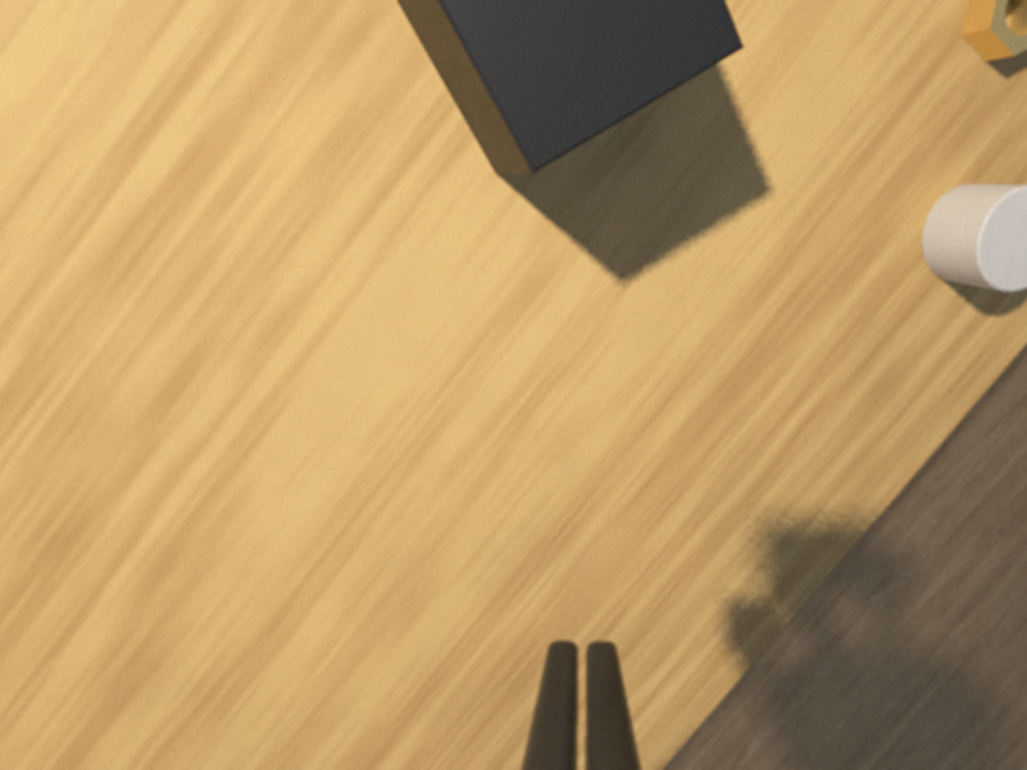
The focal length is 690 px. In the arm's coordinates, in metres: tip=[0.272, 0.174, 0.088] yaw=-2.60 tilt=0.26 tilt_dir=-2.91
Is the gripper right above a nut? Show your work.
Nut: at (994, 31)
Spot straight below the gripper: (476, 385)
Offset right in the image: about 0.185 m
Offset up in the image: about 0.122 m
Image right, in the arm's axes = (cos(yaw), sin(yaw)) = (cos(-2.60), sin(-2.60)) = (-0.857, -0.516)
Image up, in the arm's axes = (-sin(yaw), cos(yaw)) = (0.516, -0.857)
Move = offset right * image right + offset up * image up = 0.185 * (-0.857, -0.516) + 0.122 * (0.516, -0.857) = (-0.096, -0.200) m
Goal = tip + move = (0.272, 0.174) + (-0.096, -0.200) = (0.176, -0.026) m
Distance to move = sqrt((-0.096)^2 + (-0.200)^2) = 0.222 m
Lined up (within 0.02 m)? 0.222 >= 0.02, so no
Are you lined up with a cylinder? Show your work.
Cylinder: at (994, 235)
Spot straight below the gripper: (476, 385)
Offset right in the image: about 0.184 m
Offset up in the image: about 0.053 m
Image right, in the arm's axes = (cos(yaw), sin(yaw)) = (cos(-2.60), sin(-2.60)) = (-0.857, -0.516)
Image up, in the arm's axes = (-sin(yaw), cos(yaw)) = (0.516, -0.857)
Move = offset right * image right + offset up * image up = 0.184 * (-0.857, -0.516) + 0.053 * (0.516, -0.857) = (-0.130, -0.140) m
Goal = tip + move = (0.272, 0.174) + (-0.130, -0.140) = (0.142, 0.034) m
Distance to move = sqrt((-0.130)^2 + (-0.140)^2) = 0.191 m
Lined up (within 0.02 m)? 0.191 >= 0.02, so no
